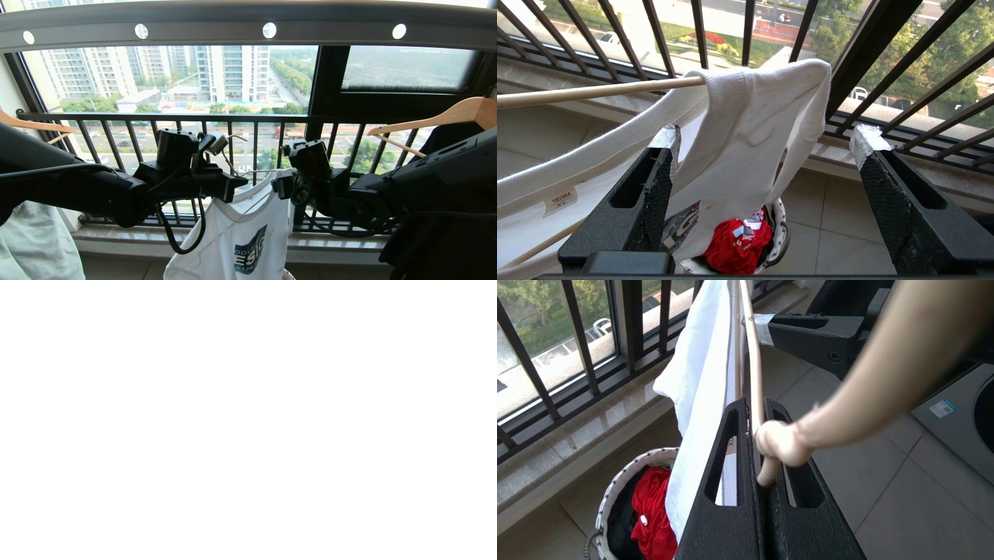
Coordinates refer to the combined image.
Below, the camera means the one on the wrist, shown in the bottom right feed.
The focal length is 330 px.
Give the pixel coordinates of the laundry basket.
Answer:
[613,519]

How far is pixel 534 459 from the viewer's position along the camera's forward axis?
2.317 feet

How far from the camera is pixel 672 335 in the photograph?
911 mm

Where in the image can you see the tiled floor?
[906, 519]

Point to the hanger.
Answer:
[750,337]

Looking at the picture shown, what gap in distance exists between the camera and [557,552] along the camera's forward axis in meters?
0.821

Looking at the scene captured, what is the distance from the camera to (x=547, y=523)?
0.831m
